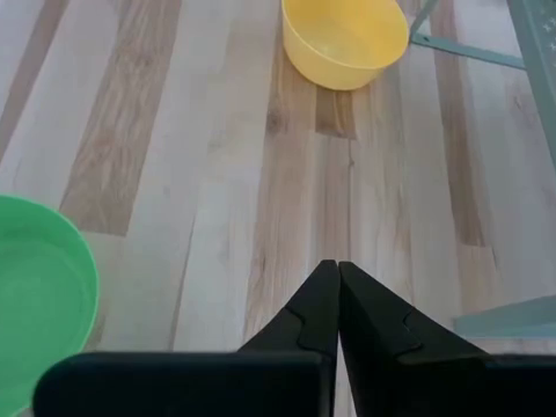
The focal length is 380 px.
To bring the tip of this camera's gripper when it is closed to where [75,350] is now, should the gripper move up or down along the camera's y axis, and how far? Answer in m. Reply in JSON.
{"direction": "down", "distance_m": 0.057}

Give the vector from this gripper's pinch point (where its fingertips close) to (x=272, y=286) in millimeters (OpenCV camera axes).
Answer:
(-21, 37, 165)

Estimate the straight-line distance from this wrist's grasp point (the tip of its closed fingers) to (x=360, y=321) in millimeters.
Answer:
33

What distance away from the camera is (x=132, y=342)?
242mm

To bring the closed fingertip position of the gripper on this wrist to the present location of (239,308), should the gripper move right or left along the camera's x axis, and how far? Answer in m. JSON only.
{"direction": "left", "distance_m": 0.044}

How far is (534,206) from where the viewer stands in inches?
13.89

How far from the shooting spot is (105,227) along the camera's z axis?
0.267 m

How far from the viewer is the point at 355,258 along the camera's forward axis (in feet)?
0.965

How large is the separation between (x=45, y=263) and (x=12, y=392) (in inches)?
2.91

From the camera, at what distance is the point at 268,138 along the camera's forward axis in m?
0.321

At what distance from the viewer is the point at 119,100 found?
30.7 cm

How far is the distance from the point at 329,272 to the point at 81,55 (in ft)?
1.027

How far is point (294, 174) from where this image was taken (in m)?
0.312

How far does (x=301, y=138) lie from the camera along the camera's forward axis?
32.7 cm

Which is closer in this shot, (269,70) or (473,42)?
(269,70)

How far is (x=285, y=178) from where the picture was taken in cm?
30.9

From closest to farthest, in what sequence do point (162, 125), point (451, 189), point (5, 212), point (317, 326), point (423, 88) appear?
1. point (317, 326)
2. point (5, 212)
3. point (162, 125)
4. point (451, 189)
5. point (423, 88)

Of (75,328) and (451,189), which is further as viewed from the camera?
(451,189)

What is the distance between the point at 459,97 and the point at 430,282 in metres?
0.211

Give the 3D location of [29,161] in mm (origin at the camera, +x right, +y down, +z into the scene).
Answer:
(-174, -33, 274)

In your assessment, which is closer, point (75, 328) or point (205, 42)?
point (75, 328)

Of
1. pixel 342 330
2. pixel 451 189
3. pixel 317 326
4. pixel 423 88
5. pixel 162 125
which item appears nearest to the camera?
pixel 317 326

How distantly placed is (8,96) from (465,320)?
381 mm

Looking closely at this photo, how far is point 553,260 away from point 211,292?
0.311 meters

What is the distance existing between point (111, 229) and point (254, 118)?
14.4cm

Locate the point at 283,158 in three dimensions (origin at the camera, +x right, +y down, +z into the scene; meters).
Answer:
(0.005, -0.042, 0.316)

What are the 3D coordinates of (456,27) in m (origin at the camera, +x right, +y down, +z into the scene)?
(0.213, -0.215, 0.433)
